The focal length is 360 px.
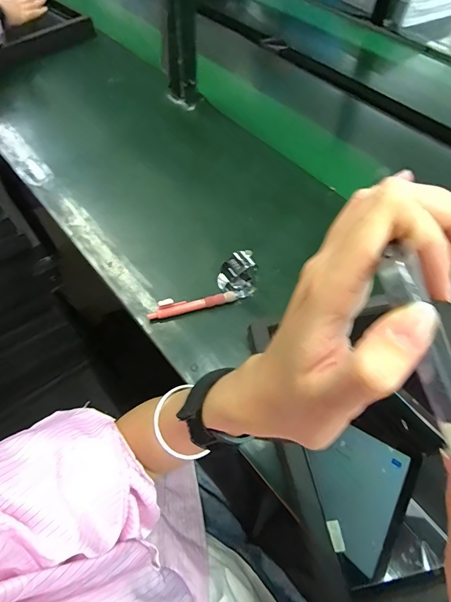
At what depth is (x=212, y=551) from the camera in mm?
427

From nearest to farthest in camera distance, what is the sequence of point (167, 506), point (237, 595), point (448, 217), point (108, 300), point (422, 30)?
point (448, 217), point (237, 595), point (167, 506), point (108, 300), point (422, 30)

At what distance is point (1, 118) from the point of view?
0.753 meters

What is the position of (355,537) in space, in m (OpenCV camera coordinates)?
(0.158, 0.286, 0.430)

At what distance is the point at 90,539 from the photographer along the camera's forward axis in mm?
248

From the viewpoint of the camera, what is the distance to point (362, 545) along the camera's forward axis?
421mm

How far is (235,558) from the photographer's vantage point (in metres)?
0.442

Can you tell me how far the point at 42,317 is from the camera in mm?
854

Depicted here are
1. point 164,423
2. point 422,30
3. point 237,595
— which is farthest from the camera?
point 422,30

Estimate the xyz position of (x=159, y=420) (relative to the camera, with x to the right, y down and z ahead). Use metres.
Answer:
(-0.054, 0.098, 0.290)

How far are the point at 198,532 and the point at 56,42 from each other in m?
1.095

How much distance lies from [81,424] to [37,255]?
0.547m

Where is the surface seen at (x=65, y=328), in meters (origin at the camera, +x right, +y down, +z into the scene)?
(-0.410, 0.070, 0.912)

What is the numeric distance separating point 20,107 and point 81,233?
0.491 metres

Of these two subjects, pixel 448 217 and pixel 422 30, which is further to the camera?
pixel 422 30

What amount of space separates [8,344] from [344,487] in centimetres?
78.1

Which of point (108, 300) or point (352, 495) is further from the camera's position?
point (108, 300)

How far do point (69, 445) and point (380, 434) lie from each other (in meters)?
0.374

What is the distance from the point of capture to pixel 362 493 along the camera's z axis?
17.67 inches

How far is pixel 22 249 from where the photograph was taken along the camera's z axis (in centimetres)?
68.0

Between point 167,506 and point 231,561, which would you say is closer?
point 231,561

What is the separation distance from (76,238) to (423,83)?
3.716ft

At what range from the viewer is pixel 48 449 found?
0.256 metres
